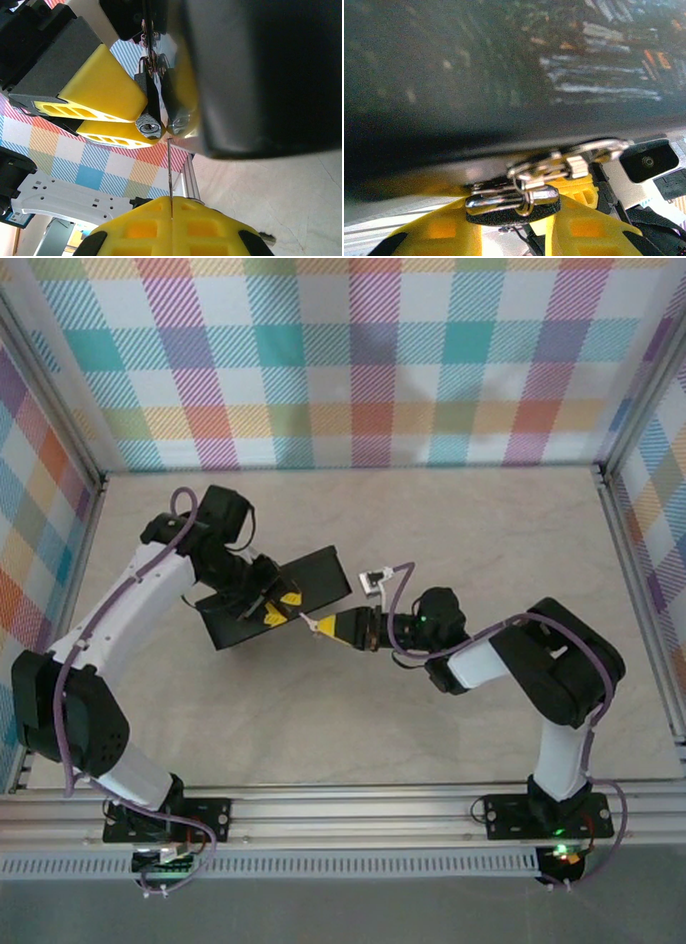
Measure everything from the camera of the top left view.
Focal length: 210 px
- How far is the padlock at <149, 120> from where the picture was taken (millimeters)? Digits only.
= 116
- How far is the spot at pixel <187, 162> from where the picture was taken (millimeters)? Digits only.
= 689
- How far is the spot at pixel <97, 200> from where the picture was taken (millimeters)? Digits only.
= 386
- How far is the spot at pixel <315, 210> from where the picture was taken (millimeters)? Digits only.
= 202
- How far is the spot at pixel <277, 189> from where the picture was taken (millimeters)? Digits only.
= 259
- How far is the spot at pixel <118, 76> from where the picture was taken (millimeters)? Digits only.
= 103
